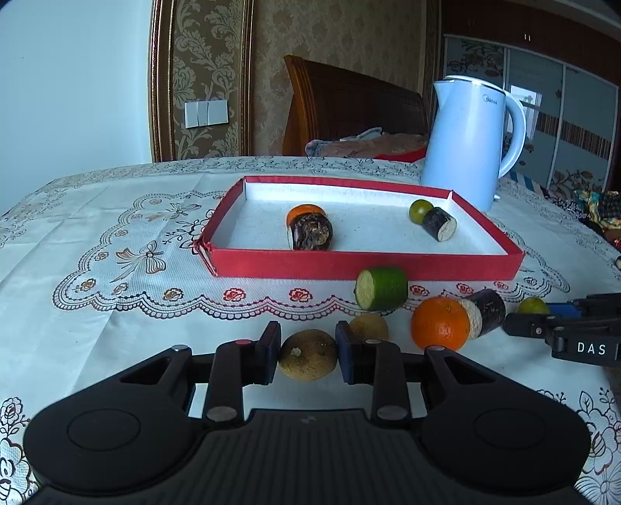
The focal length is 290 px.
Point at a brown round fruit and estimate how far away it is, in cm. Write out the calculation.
Pixel: (307, 354)
Edge pixels: (307, 329), (307, 382)
Apparent size = 382 − 329 = 53 px
Physical size ≈ 2.6 cm
Depth = focal length × physical size ÷ apparent size = 290 × 2.6 ÷ 53 = 14.2 cm
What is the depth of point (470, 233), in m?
0.349
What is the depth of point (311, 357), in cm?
12.9
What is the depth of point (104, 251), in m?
0.266
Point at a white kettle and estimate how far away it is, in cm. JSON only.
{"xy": [468, 142], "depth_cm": 40.5}
